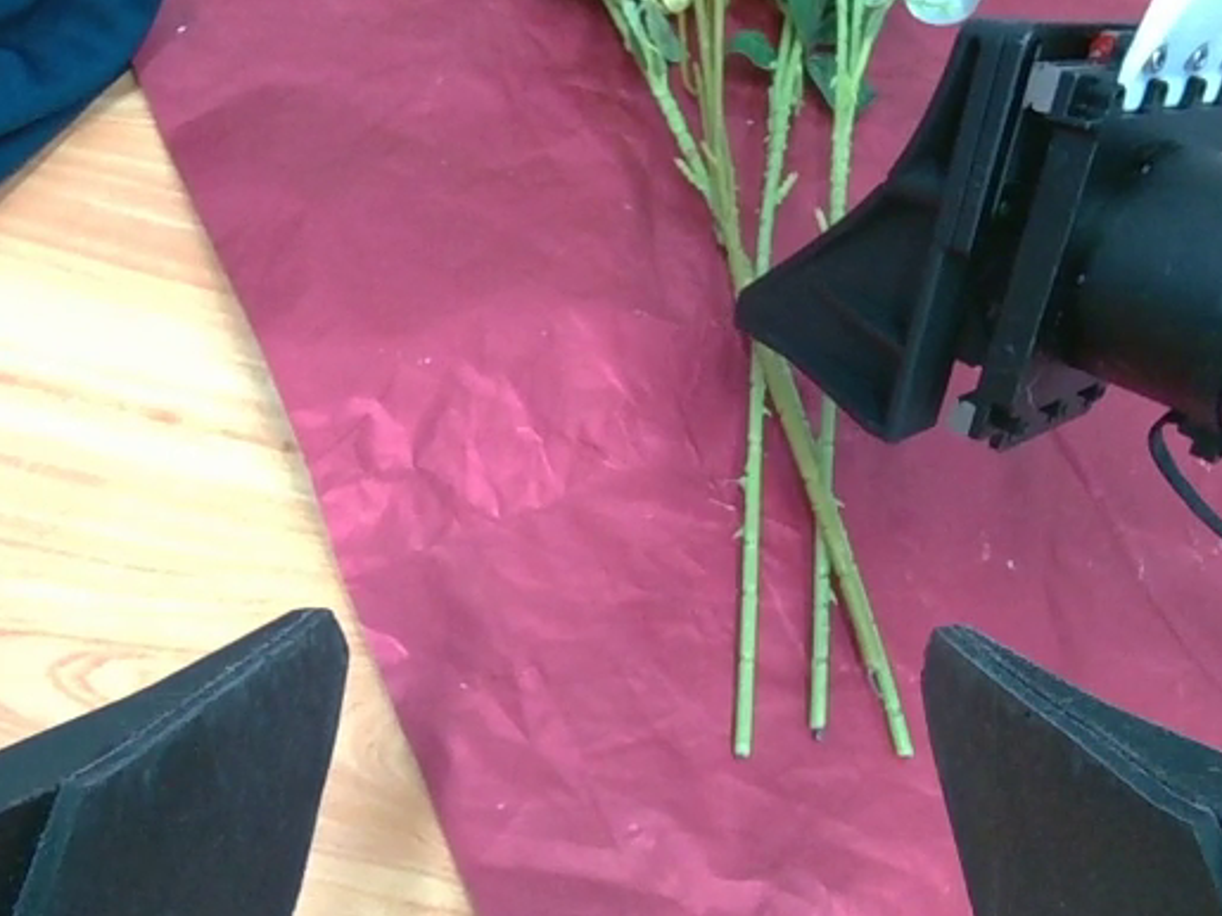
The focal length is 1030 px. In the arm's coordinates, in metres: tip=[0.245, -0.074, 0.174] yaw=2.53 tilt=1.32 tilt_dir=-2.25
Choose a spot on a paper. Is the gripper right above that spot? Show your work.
Paper: at (447, 205)
Spot straight below the gripper: (489, 812)
Error right in the picture ≈ -0.031 m
Error up in the picture ≈ 0.205 m
Picture right, in the arm's axes = (cos(yaw), sin(yaw)) = (cos(2.53), sin(2.53)) = (-0.819, 0.574)
Picture up, in the arm's axes = (-sin(yaw), cos(yaw)) = (-0.574, -0.819)
Move = error right × picture right + error up × picture up = -0.031 × (-0.819, 0.574) + 0.205 × (-0.574, -0.819) = (-0.092, -0.186) m
New position = tip + move = (0.245, -0.074) + (-0.092, -0.186) = (0.153, -0.260) m
Distance to move = √((-0.092)² + (-0.186)²) = 0.208 m
Lined up (within 0.02 m)? 0.208 ≥ 0.02, so no
